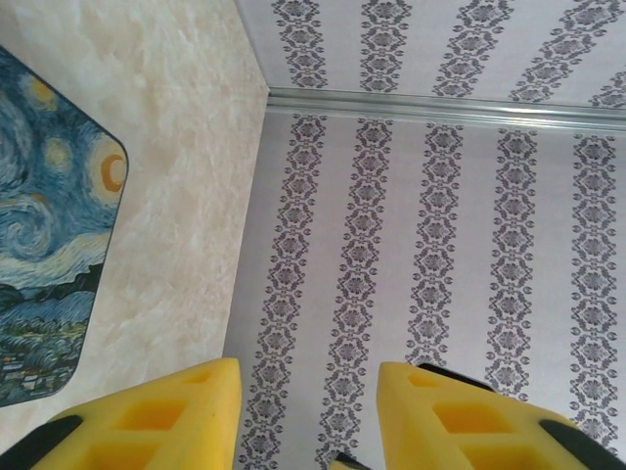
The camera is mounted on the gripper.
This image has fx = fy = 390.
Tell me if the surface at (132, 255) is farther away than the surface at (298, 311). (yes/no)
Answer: No.
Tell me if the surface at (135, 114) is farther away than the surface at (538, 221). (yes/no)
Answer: No.
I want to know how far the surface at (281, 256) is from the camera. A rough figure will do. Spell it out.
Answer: Seven hundred forty-two millimetres.
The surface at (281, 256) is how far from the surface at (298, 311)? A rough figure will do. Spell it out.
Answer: One hundred eleven millimetres.
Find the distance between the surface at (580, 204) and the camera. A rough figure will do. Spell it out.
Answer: Six hundred ninety-one millimetres.
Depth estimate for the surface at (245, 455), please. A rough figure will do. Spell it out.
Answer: Six hundred seventy-three millimetres.
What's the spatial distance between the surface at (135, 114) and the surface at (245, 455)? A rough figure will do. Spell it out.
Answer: Five hundred ninety-nine millimetres.
